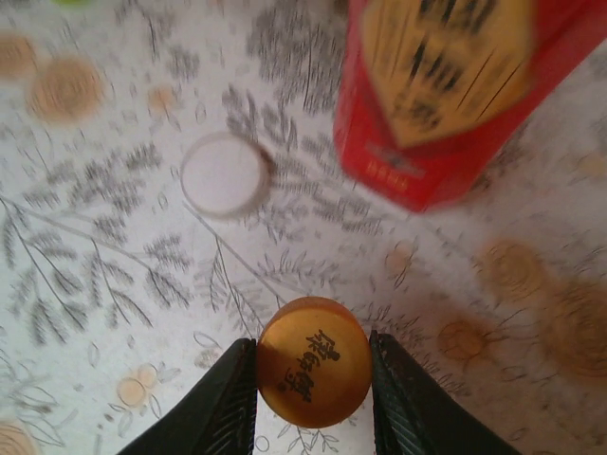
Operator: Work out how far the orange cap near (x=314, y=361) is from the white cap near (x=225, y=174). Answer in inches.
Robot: 4.2
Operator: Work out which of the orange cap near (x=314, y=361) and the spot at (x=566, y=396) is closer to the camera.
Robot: orange cap near (x=314, y=361)
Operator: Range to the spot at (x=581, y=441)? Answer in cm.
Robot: 15.3
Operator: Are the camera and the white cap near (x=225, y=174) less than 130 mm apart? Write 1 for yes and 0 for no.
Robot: 0
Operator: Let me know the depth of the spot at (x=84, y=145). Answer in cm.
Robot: 18.5
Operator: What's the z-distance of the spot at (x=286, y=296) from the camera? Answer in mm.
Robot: 168
